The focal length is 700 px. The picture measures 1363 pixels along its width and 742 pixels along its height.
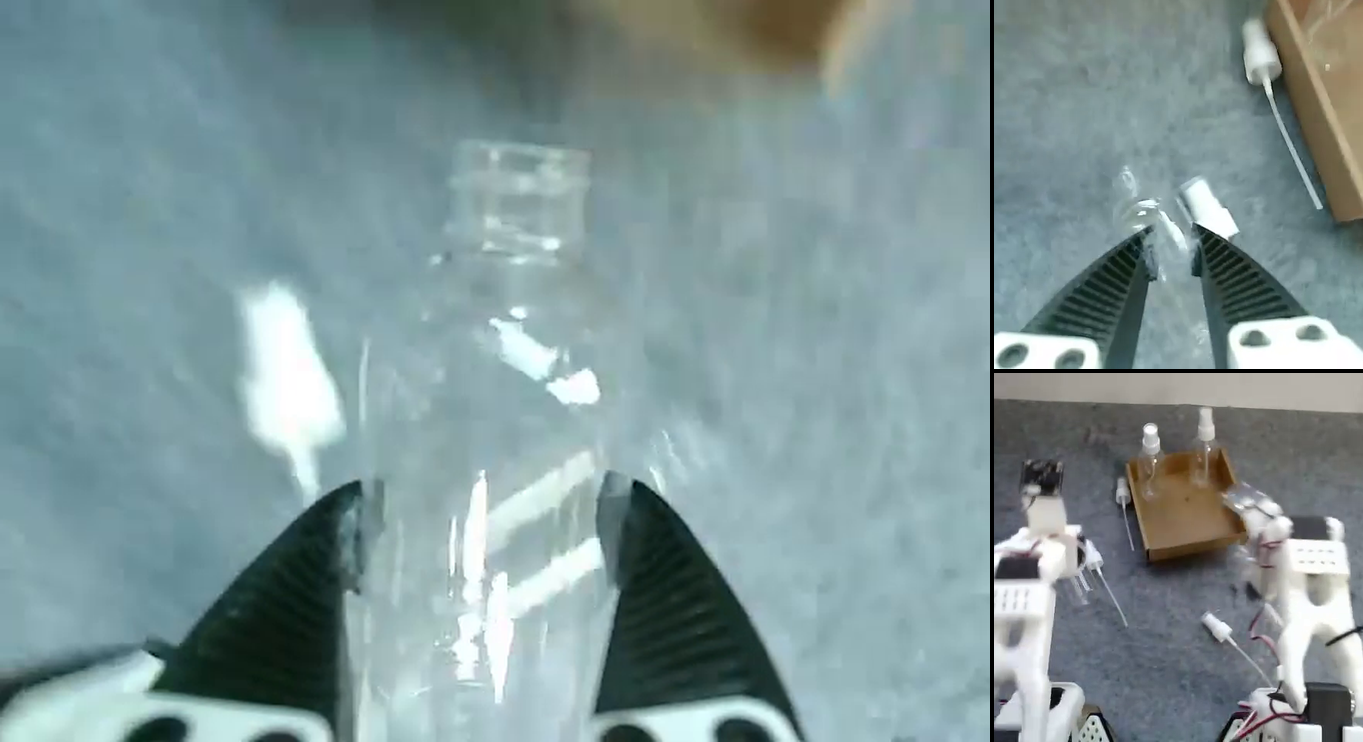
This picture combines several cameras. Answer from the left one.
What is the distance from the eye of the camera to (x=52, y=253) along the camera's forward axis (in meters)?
0.183

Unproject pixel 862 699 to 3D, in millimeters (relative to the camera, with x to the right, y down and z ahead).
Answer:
(119, 112, 239)

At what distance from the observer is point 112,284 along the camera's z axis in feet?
0.611

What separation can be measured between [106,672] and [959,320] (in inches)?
11.01

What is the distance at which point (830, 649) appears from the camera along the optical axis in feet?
0.759

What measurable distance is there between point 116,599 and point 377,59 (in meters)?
0.178

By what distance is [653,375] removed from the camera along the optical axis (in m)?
0.197

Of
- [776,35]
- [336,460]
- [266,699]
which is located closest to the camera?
[266,699]

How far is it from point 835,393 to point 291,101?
6.58 inches

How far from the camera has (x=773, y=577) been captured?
8.71 inches

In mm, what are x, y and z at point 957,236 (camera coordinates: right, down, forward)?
(119, -37, 188)

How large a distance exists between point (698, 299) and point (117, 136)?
155mm

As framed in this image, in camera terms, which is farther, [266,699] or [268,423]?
[268,423]

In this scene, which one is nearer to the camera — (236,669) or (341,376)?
(236,669)

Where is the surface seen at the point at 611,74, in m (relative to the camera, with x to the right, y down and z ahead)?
(0.025, -0.073, 0.173)

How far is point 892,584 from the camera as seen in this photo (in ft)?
0.731

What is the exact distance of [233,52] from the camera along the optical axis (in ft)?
0.558

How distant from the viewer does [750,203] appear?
183 mm

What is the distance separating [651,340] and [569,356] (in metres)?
0.028

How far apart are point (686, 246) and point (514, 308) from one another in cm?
5.0

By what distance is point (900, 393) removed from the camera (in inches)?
7.93

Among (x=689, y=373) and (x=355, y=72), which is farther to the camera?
(x=689, y=373)

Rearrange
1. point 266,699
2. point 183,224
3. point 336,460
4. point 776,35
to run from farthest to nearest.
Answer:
point 336,460 > point 183,224 > point 776,35 > point 266,699
